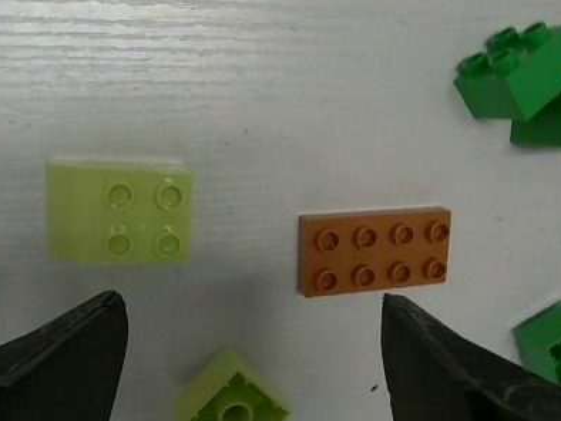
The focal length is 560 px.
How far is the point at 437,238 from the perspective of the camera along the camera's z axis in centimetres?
22.9

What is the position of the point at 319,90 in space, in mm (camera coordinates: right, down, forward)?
(15, -45, 213)

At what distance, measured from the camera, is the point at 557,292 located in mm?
269

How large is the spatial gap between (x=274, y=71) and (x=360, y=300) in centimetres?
10.0

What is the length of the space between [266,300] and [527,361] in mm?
136

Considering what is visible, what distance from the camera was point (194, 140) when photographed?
203mm

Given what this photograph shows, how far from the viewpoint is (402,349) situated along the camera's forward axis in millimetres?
124

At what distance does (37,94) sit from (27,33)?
0.063 feet

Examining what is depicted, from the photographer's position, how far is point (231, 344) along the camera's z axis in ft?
0.73

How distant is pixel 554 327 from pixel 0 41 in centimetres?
25.1

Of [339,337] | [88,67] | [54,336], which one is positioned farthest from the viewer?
[339,337]

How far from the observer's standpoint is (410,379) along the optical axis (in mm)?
115

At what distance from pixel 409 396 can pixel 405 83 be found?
0.14 meters

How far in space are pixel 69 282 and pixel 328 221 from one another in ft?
0.32

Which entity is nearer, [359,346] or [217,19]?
[217,19]

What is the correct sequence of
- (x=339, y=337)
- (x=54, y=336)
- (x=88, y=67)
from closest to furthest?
1. (x=54, y=336)
2. (x=88, y=67)
3. (x=339, y=337)

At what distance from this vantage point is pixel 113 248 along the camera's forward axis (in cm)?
18.2

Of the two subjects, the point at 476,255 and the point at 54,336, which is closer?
the point at 54,336

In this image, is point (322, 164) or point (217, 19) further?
point (322, 164)

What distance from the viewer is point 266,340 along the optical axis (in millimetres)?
227

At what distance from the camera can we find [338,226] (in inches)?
8.50

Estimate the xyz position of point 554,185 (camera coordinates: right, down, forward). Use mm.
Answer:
(124, -11, 255)

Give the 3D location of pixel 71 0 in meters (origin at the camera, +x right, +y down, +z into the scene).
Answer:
(-0.067, -0.068, 0.182)
